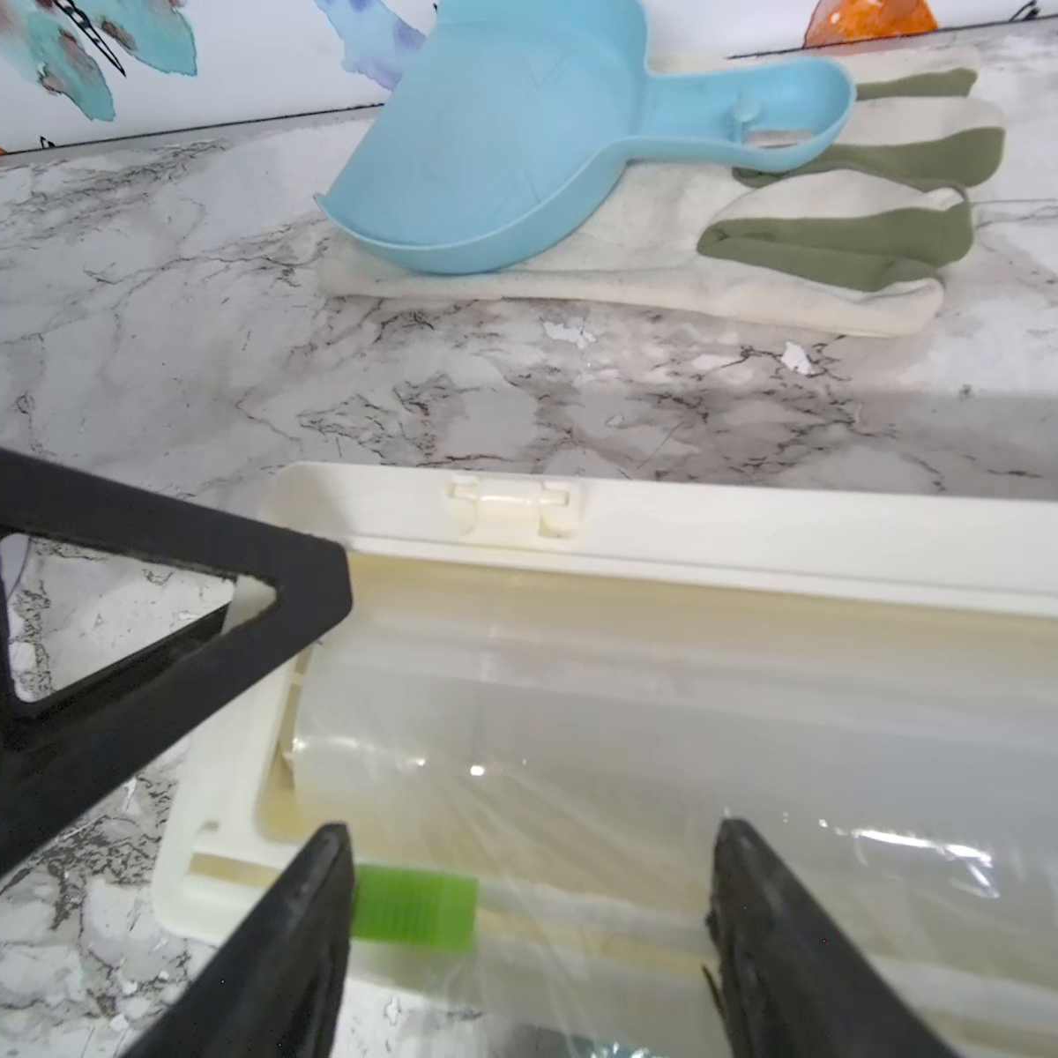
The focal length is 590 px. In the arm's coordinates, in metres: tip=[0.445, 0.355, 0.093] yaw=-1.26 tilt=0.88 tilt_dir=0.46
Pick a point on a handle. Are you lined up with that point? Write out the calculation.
Handle: pixel (764, 115)
Where the gripper would land if it went straight down: (571, 835)
Gap right in the image ≈ 0.074 m
Gap up in the image ≈ 0.207 m
Image right, in the arm's axes = (cos(yaw), sin(yaw)) = (cos(-1.26), sin(-1.26)) = (0.306, -0.952)
Image up, in the arm's axes = (-sin(yaw), cos(yaw)) = (0.952, 0.306)
Move = gap right * image right + gap up * image up = 0.074 * (0.306, -0.952) + 0.207 * (0.952, 0.306) = (0.220, -0.007) m
Target = tip + move = (0.445, 0.355) + (0.220, -0.007) = (0.665, 0.348) m
Length of the move = sqrt(0.220^2 + (-0.007)^2) = 0.220 m
Lined up (within 0.02 m)? 0.220 >= 0.02, so no
